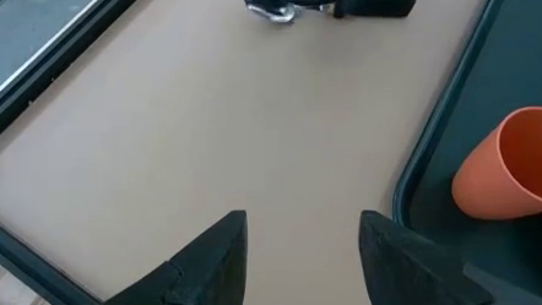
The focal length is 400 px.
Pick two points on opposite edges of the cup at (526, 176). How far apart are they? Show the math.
Actual size ~ 7.9 cm
Edges: (514, 112), (534, 214)
Size in the image = sqrt((534 - 514)**2 + (214 - 112)**2) = 104 px
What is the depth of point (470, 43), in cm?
42.7
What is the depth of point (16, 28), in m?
1.50
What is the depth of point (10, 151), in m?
0.39
